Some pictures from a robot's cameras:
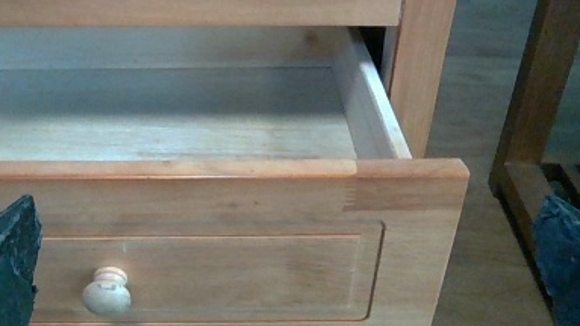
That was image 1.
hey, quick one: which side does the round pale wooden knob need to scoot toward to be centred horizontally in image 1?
Right
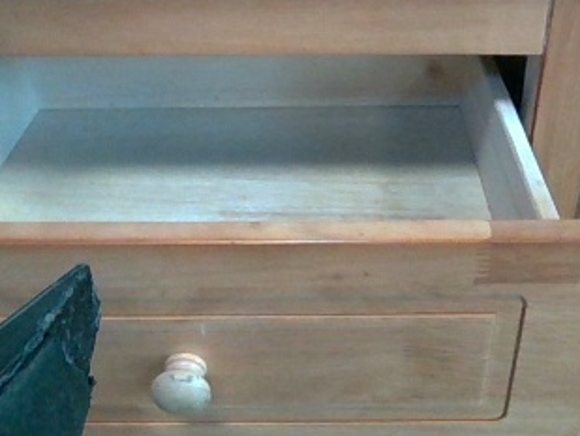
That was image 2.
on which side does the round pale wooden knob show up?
Left
